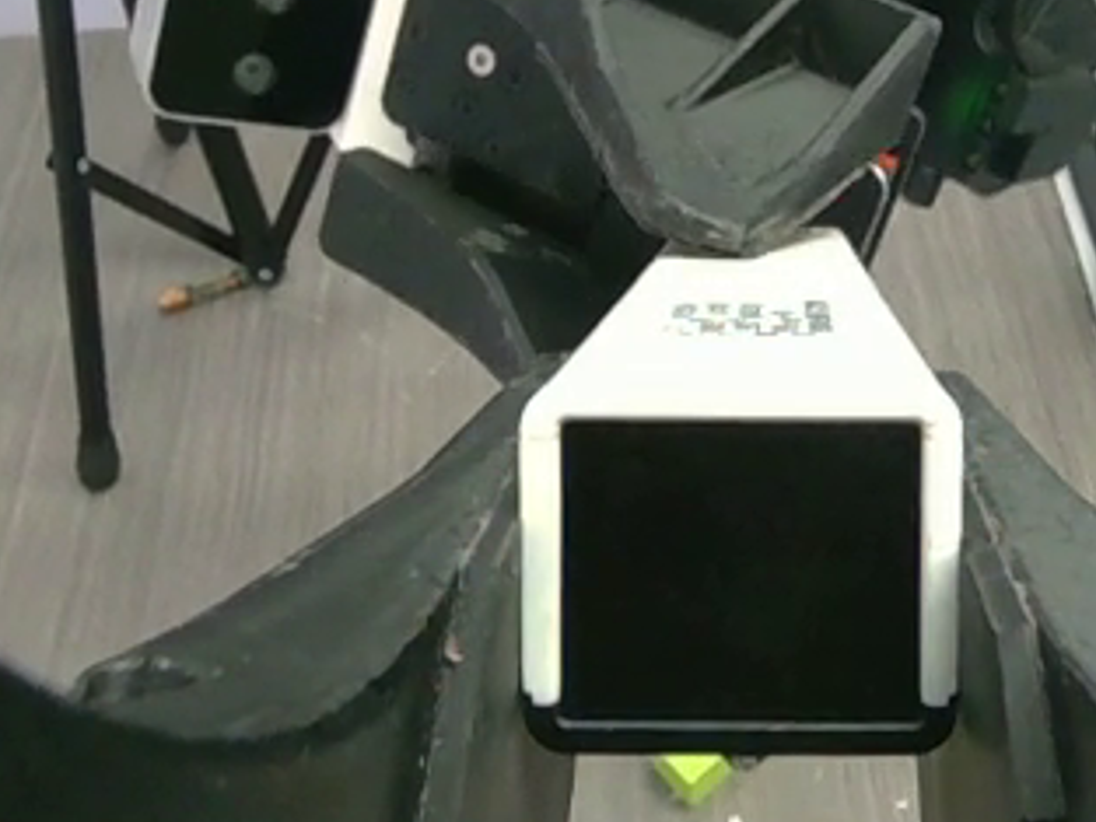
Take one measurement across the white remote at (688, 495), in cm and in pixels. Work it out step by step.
Actual size ≈ 3.0 cm
Opposite edges: (516, 499), (961, 491)
Size in the image = √((961 − 516)² + (499 − 491)²) = 445 px
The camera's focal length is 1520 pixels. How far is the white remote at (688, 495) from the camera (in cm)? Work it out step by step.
Depth = focal length × actual size / size in the image = 1520 × 3.0 / 445 = 10.2 cm
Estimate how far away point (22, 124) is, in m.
0.86
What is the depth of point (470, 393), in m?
0.72
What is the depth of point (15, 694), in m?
0.04
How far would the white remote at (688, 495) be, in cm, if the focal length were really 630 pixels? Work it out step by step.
Depth = focal length × actual size / size in the image = 630 × 3.0 / 445 = 4.2 cm
